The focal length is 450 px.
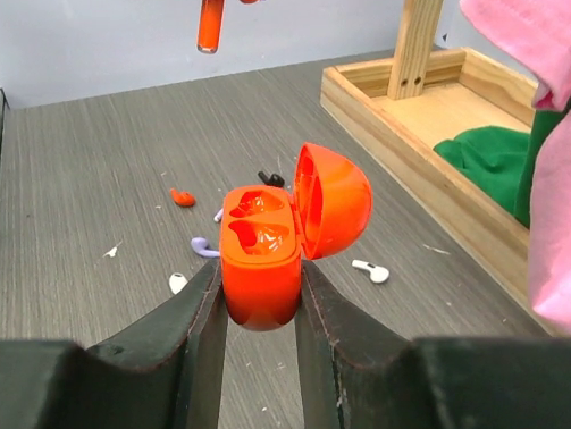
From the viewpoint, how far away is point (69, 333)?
32.6cm

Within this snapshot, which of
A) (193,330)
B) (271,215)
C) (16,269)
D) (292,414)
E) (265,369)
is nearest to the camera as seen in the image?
(193,330)

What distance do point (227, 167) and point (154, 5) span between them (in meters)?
0.308

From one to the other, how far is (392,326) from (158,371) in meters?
0.309

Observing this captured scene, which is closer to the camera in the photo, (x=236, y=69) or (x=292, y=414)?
(x=292, y=414)

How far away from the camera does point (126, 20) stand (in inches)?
24.65

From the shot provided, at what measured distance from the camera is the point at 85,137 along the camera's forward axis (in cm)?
53.3

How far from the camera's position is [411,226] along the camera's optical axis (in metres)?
0.431

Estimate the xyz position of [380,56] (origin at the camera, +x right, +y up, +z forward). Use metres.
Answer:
(0.159, 0.265, 0.750)

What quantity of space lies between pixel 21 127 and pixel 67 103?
0.245 ft

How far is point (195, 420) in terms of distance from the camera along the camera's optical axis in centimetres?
8.4

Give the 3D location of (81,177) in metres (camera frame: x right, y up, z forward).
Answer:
(-0.221, 0.040, 0.473)

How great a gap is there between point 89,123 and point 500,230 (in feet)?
1.591

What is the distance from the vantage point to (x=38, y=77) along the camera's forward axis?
62.6cm

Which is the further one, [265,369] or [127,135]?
[127,135]

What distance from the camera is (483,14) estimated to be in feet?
0.649

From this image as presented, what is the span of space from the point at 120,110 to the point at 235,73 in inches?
7.48

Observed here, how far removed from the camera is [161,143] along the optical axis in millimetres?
527

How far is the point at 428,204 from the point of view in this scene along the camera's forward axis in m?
0.442

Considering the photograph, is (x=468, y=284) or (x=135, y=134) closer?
(x=468, y=284)

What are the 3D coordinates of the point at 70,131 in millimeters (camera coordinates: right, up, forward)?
(-268, 104, 544)

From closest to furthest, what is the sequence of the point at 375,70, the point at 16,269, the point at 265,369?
1. the point at 265,369
2. the point at 16,269
3. the point at 375,70

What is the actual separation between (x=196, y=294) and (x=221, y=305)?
0.60 inches
